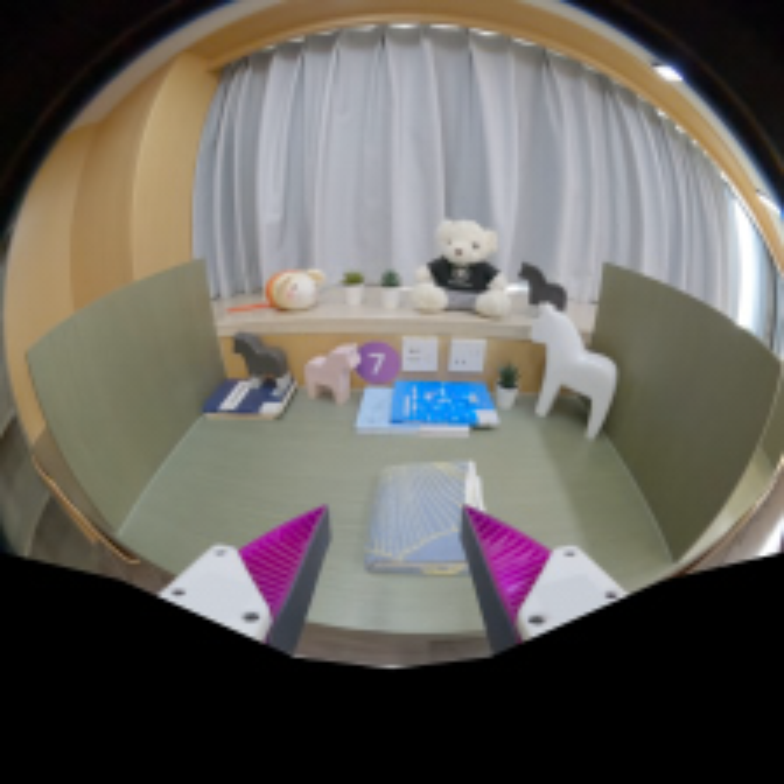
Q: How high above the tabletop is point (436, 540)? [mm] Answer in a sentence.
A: It's 18 mm up.
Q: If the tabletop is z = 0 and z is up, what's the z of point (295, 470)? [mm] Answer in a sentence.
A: Its height is 0 mm.
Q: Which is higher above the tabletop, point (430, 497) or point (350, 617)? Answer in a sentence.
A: Point (430, 497) is higher.
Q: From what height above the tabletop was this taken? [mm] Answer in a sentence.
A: It's 413 mm up.
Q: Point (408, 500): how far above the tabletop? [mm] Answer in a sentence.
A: Its height is 23 mm.
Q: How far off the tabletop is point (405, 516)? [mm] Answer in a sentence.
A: It's 19 mm up.
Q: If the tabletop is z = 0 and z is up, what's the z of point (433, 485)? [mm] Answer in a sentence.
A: Its height is 33 mm.
